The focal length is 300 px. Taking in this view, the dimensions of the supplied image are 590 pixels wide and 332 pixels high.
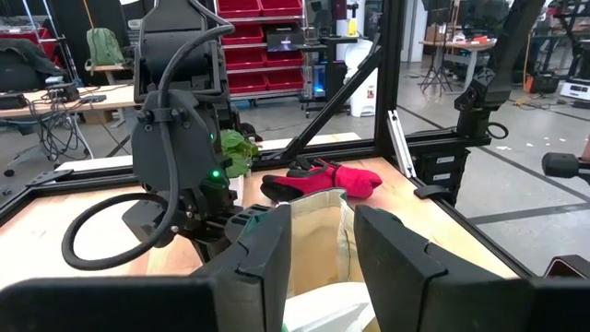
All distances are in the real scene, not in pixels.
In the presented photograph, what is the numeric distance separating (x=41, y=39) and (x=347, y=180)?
15.151 ft

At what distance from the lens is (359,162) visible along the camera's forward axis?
26.10 inches

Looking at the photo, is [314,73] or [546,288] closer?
[546,288]

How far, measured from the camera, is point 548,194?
2040 millimetres

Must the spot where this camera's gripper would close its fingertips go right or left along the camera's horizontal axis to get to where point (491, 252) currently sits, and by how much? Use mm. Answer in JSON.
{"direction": "right", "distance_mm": 245}

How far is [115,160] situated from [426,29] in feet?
16.942

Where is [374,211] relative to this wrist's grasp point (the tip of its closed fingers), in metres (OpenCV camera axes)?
(0.015, -0.005, -0.013)

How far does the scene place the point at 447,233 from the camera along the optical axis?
425 millimetres

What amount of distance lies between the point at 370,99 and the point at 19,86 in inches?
135.90

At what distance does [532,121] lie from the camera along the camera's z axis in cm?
346.4

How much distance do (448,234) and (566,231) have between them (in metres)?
1.824

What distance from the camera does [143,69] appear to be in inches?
10.77

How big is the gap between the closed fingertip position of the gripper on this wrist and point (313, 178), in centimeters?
39.2

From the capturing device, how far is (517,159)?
2.565 meters

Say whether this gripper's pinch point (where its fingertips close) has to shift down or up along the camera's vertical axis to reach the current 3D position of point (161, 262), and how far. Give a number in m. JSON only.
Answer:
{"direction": "down", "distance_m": 0.109}

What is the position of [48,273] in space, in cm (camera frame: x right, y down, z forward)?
(-33.1, 13.9, 39.2)

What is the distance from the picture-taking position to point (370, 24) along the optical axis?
3744mm

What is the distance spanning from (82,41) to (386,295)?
15.359ft

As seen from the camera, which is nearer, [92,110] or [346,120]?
[92,110]

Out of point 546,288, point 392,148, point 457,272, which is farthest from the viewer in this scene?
point 392,148

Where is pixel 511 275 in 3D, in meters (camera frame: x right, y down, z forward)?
(0.254, 0.126, 0.350)

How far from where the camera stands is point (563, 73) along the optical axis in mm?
3808

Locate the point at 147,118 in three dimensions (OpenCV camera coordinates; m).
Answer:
(-0.111, -0.037, 0.219)

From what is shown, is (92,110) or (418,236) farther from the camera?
(92,110)

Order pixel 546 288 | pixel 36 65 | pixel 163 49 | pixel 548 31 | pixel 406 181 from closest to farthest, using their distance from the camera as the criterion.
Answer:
1. pixel 546 288
2. pixel 163 49
3. pixel 406 181
4. pixel 36 65
5. pixel 548 31

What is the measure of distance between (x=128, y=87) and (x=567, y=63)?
501.6 centimetres

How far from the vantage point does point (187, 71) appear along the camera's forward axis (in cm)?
28.2
